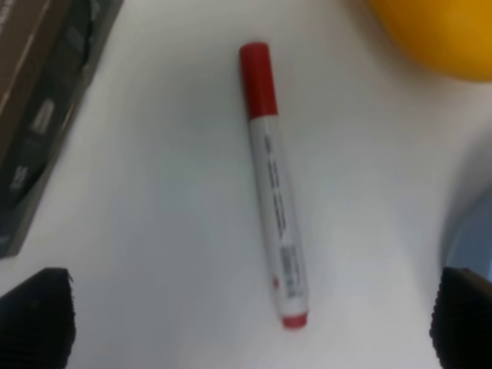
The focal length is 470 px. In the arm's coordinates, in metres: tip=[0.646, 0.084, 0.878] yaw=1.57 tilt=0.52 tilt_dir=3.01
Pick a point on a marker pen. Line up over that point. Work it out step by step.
Marker pen: at (280, 232)
Going straight down, the gripper lands at: (225, 269)
Error right in the image ~ 0.027 m
Error up in the image ~ 0.019 m
Image right, in the arm's axes = (cos(yaw), sin(yaw)) = (cos(1.57), sin(1.57)) = (0.001, 1.000)
Image up, in the arm's axes = (-sin(yaw), cos(yaw)) = (-1.000, 0.001)
Move = error right * image right + error up * image up = 0.027 * (0.001, 1.000) + 0.019 * (-1.000, 0.001) = (-0.019, 0.027) m
Target = tip + move = (0.646, 0.084) + (-0.019, 0.027) = (0.627, 0.111) m
Distance to move = sqrt((-0.019)**2 + 0.027**2) = 0.033 m
Lined up already (within 0.02 m)? 0.033 >= 0.02, so no
